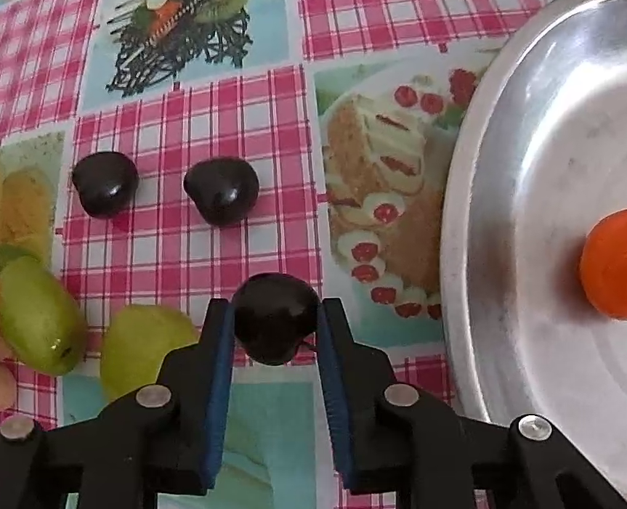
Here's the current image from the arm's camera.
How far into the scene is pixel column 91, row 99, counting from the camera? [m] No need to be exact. 0.20 m
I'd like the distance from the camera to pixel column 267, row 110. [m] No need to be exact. 0.18 m
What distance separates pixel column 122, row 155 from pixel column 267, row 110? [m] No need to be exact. 0.06 m
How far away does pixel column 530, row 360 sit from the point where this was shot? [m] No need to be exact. 0.14 m
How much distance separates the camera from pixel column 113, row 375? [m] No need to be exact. 0.14 m
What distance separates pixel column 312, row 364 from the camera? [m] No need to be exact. 0.16 m
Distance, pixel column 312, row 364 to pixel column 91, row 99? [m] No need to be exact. 0.17 m
